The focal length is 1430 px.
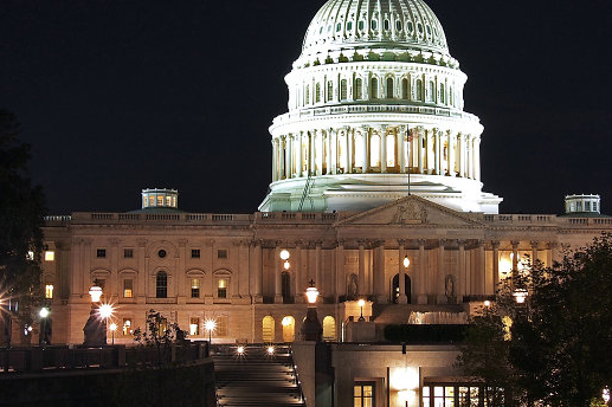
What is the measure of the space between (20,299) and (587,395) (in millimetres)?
36165

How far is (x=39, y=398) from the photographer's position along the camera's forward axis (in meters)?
47.4

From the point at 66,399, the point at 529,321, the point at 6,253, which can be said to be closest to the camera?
the point at 66,399

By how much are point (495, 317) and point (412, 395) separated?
11.5 metres

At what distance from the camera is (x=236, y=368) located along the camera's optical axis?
253ft

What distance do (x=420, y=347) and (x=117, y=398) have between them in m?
29.8

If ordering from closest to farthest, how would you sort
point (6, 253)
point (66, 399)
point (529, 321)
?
1. point (66, 399)
2. point (529, 321)
3. point (6, 253)

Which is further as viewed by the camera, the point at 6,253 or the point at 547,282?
the point at 6,253

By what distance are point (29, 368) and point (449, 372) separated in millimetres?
32520

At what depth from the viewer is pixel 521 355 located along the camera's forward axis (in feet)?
182

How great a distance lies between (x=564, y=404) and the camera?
178ft

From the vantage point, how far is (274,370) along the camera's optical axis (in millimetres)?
77229

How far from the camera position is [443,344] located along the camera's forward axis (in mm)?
76984

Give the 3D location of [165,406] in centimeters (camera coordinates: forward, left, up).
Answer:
(5381, 523, -757)

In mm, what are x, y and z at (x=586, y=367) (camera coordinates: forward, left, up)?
(52835, -10444, -6112)

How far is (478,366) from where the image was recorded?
68.6m

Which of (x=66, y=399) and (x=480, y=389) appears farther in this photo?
(x=480, y=389)

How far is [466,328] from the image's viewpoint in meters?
72.5

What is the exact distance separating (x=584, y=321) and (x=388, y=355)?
23903mm

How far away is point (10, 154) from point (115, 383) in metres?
26.5

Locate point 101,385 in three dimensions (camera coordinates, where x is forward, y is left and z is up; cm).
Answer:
(5101, 720, -640)

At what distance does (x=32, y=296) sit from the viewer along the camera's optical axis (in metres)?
79.2
